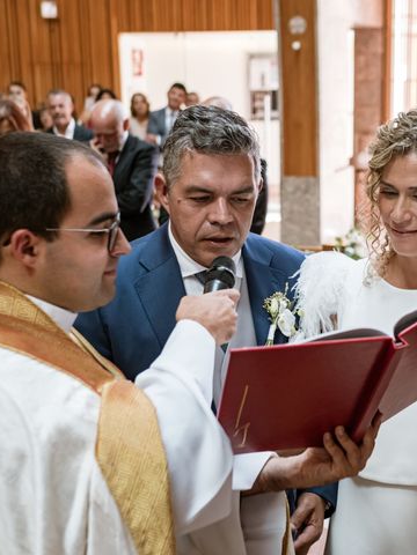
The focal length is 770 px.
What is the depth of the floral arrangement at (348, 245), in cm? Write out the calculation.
Edges: (335, 250), (362, 234)
True size ≈ 16.2 cm
Apparent size = √((362 − 335)² + (250 − 234)²) = 31 px
Distance from the camera = focal length × true size ÷ apparent size = 770 × 16.2 ÷ 31 = 402.4 cm
